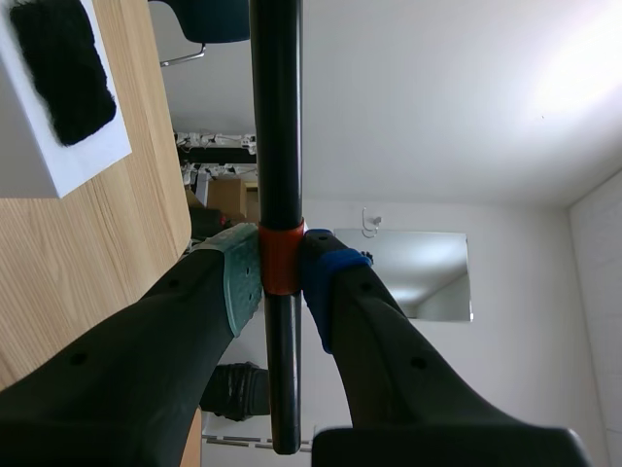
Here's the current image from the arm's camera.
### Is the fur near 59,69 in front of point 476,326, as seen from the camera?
Yes

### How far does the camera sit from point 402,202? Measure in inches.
About 106.2 in

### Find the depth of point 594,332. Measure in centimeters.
About 230.3 cm

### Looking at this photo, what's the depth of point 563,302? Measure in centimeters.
About 243.2 cm

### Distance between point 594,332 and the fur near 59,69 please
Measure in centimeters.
About 287.0 cm

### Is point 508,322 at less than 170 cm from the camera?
No

